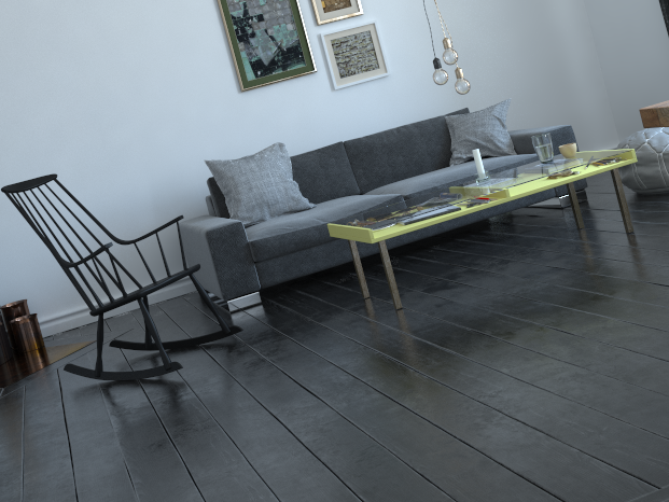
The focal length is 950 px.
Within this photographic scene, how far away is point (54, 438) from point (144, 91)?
3.06 metres

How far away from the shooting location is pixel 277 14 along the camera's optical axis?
6.43 meters

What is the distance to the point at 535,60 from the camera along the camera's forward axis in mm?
7061

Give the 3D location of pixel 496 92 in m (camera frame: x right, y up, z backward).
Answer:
(1.18, 1.17, -6.98)

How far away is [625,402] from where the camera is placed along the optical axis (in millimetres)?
2678

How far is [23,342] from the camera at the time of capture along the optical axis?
5699mm

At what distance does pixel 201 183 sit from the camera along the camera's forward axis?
635 centimetres

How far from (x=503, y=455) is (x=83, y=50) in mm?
4466

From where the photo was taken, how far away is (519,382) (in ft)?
9.95

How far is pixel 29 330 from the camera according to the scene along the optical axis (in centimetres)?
570

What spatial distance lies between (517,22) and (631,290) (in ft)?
12.3

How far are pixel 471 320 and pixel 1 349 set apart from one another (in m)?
3.02

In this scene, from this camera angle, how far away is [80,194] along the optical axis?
6.10m

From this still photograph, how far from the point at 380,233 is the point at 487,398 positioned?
1498 mm

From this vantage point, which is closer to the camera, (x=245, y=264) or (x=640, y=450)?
(x=640, y=450)

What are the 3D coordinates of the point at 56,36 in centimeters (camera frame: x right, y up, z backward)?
(-181, 139, -598)

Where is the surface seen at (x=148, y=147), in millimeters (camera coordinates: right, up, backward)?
(-1239, 689, -6215)

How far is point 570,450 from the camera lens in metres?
2.46

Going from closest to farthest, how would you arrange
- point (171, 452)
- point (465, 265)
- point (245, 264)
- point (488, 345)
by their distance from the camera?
point (171, 452) → point (488, 345) → point (465, 265) → point (245, 264)

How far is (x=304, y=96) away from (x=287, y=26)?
50 cm

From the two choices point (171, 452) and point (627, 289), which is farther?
point (627, 289)

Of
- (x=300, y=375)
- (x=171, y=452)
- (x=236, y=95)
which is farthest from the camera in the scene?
(x=236, y=95)

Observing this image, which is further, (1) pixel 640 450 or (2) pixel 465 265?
(2) pixel 465 265
